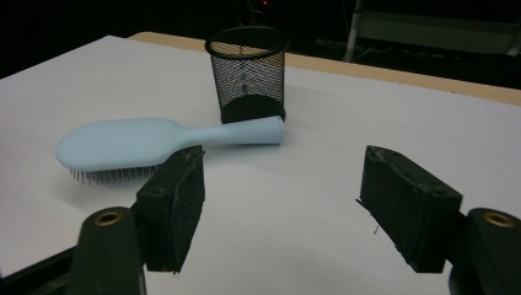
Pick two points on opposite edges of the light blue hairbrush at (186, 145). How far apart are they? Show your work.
Actual span ≈ 21.5 cm
Endpoints: (57, 155), (281, 138)
Apparent span = √((281 − 57)² + (155 − 138)²) = 225 px
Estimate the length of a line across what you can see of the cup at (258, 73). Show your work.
Actual span ≈ 7.5 cm
Endpoints: (214, 75), (284, 72)
Apparent span = √((284 − 214)² + (75 − 72)²) = 70 px
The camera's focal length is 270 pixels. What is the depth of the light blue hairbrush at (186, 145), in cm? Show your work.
Depth = focal length × actual span ÷ apparent span = 270 × 21.5 ÷ 225 = 25.8 cm
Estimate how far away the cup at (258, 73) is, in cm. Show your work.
Depth = focal length × actual span ÷ apparent span = 270 × 7.5 ÷ 70 = 28.9 cm
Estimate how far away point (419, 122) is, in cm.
32.3
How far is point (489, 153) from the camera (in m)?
0.28
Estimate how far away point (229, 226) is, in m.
0.23
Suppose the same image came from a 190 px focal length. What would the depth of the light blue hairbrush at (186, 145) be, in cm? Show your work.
Depth = focal length × actual span ÷ apparent span = 190 × 21.5 ÷ 225 = 18.2 cm
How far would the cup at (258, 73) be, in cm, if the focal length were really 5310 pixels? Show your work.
Depth = focal length × actual span ÷ apparent span = 5310 × 7.5 ÷ 70 = 568.9 cm
